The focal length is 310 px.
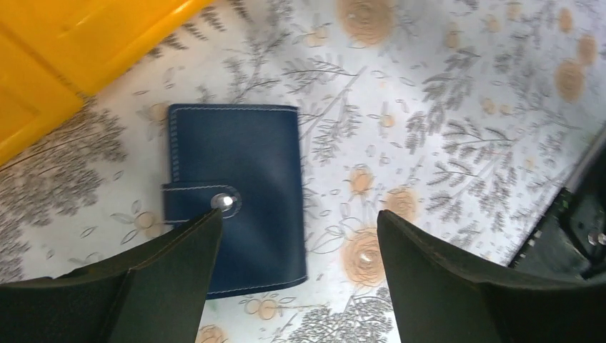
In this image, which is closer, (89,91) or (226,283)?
(89,91)

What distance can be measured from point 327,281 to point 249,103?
0.417 ft

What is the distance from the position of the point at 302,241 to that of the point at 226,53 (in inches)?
4.80

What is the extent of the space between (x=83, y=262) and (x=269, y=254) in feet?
0.322

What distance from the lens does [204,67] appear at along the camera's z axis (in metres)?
0.180

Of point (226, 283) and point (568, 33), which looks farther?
point (568, 33)

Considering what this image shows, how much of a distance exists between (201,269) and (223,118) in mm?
82

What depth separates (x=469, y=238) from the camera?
24.7 centimetres

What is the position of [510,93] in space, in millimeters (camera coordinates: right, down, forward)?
(177, -70, 261)

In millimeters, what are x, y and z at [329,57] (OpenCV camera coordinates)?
(16, -79, 206)

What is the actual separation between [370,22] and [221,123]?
132 millimetres

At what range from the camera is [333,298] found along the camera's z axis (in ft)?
0.684

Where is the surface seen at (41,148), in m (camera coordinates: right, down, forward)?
(-0.134, -0.013, 0.154)

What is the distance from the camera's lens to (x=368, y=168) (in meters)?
0.216

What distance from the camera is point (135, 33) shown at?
136 mm

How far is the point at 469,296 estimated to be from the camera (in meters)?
0.067

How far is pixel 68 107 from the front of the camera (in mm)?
132

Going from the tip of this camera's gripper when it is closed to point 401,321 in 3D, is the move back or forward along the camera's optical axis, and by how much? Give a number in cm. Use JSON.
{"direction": "back", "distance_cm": 3.5}

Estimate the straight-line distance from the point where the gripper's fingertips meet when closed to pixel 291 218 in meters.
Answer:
0.031

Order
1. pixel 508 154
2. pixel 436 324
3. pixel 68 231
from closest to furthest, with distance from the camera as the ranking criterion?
pixel 436 324 → pixel 68 231 → pixel 508 154

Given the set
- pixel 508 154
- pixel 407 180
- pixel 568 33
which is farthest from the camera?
pixel 568 33

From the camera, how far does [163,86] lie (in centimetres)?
17.3

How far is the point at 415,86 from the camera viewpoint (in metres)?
0.229

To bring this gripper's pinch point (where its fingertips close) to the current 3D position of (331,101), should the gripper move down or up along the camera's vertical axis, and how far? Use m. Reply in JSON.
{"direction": "up", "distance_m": 0.068}

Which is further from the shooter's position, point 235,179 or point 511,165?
point 511,165

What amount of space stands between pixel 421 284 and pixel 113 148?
0.536ft

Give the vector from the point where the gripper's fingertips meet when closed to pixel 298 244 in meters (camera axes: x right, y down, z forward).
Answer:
(-0.002, 0.023, 0.032)
